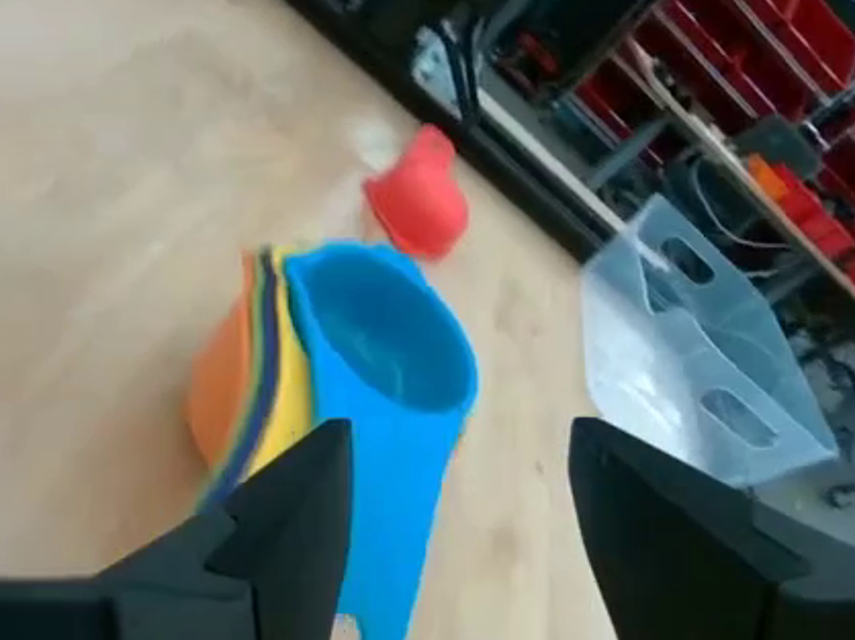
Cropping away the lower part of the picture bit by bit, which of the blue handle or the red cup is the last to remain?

the red cup

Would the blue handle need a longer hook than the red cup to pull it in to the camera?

no

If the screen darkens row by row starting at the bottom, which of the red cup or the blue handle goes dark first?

the blue handle

